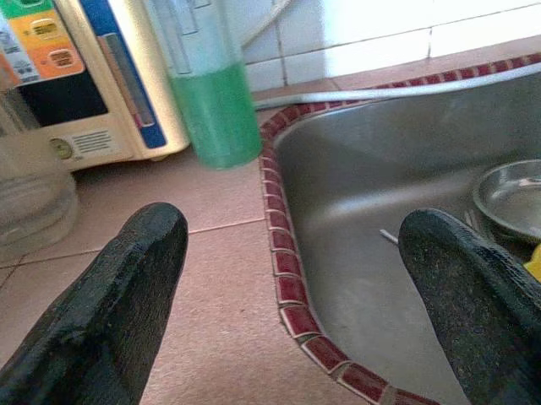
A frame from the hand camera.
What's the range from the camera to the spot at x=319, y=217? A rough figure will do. approx. 17in
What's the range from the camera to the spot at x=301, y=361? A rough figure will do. approx. 6in
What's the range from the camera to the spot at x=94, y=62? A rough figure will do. approx. 10in
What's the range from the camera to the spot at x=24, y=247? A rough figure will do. approx. 10in
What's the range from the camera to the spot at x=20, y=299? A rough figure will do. approx. 9in
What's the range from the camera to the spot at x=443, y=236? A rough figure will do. approx. 3in
